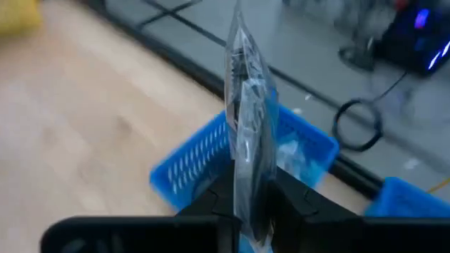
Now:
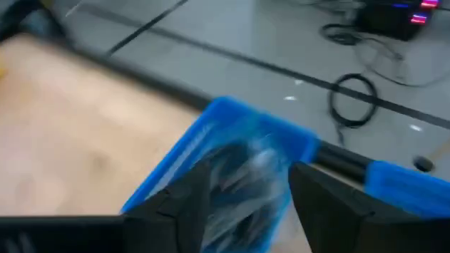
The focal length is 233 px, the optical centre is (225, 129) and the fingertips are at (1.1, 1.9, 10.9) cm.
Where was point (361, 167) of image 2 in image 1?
[373, 181]
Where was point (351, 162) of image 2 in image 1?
[365, 177]
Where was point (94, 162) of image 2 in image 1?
[119, 126]
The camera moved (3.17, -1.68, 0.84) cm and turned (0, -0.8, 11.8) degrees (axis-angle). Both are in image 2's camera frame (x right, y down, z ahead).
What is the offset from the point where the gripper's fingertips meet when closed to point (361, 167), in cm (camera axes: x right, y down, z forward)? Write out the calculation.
Match in image 1: (373, 181)
Lens distortion: small
Without the rotation = (373, 181) rotated by (0, 0.8, -11.8) degrees = (385, 149)
Parallax in x = 385 − 361 = 24 px
Pixels from centre = 385 − 225 = 160 px
Depth = (focal length × move right − pixels from centre × move ahead) / parallax = (233 × 3.17 − 160 × 0.84) / 24 = (738.61 − 134.4) / 24 = 604.21 / 24 = 25.2 cm
Right of the camera ≈ 14.9 cm
Down from the camera ≈ 4.2 cm
From the fingertips = (right, down, depth) − fingertips = (14.9, 4.2, 25.2) − (1.1, 1.9, 10.9) = (13.8, 2.3, 14.3) cm
Between the fingers? no
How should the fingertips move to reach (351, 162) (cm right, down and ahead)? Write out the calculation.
Match in image 1: (365, 177)
Lens distortion: small
Without the rotation = (365, 177) rotated by (0, 0.8, -11.8) degrees = (376, 147)
Parallax in x = 376 − 351 = 25 px
Pixels from centre = 376 − 225 = 151 px
Depth = (focal length × move right − pixels from centre × move ahead) / parallax = (233 × 3.17 − 151 × 0.84) / 25 = (738.61 − 126.84) / 25 = 611.77 / 25 = 24.5 cm
Right of the camera ≈ 13.4 cm
Down from the camera ≈ 3.6 cm
From the fingertips = (right, down, depth) − fingertips = (13.4, 3.6, 24.5) − (1.1, 1.9, 10.9) = (12.3, 1.7, 13.6) cm
Between the fingers? no
